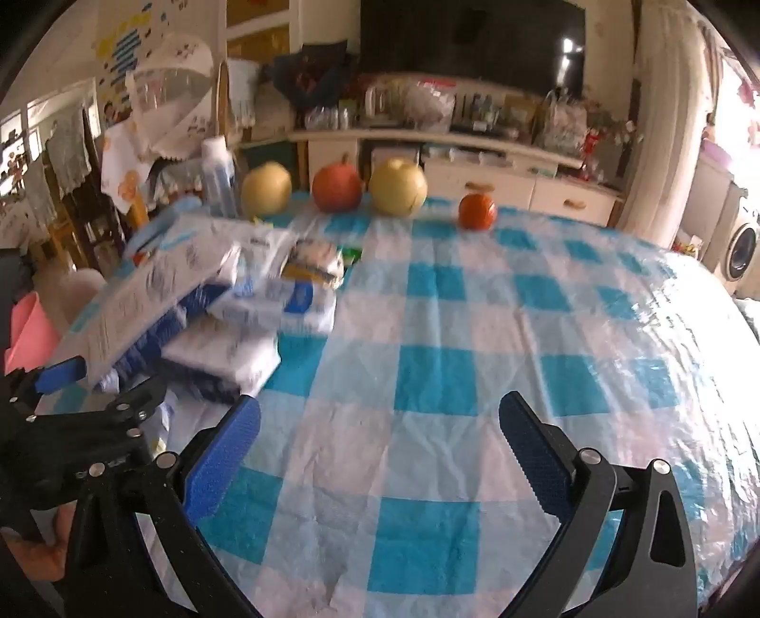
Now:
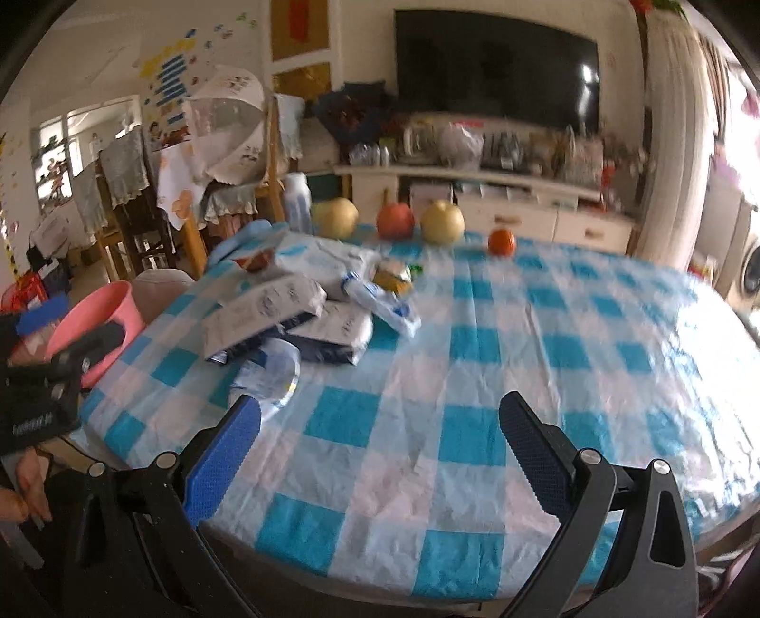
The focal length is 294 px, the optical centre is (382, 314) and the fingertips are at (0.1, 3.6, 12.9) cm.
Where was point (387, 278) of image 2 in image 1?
[302, 272]
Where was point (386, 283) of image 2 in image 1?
[301, 279]
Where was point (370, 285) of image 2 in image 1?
[277, 283]
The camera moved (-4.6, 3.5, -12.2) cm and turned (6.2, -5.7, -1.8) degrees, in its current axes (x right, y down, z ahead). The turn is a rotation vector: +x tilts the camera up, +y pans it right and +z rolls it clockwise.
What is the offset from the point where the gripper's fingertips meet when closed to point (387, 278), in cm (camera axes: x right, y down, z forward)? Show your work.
Match in image 1: (302, 272)
Lens distortion: small
With the camera's turn undone = (302, 272) rotated by (-6.2, 5.7, 1.8) degrees = (334, 303)
Disparity in x = 334 − 387 = -53 px
Pixels from centre = 334 − 382 = -48 px
Depth = (focal length × move right − pixels from centre × move ahead) ÷ disparity = (294 × (-4.6) − (-48) × (-12.2)) ÷ (-53) = (-1352.4 − 585.6) ÷ (-53) = -1938 ÷ (-53) = 36.6 cm
Right of the camera = (x − centre x) × depth ÷ focal length = (387 − 382) × 36.6 ÷ 294 = 0.6 cm
Down from the camera = (y − centre y) × depth ÷ focal length = (278 − 314) × 36.6 ÷ 294 = -4.5 cm
Offset = (right, down, depth) − fingertips = (0.6, -4.5, 36.6) − (0.1, 3.6, 12.9) = (0.5, -8.1, 23.7) cm
Between the fingers? no
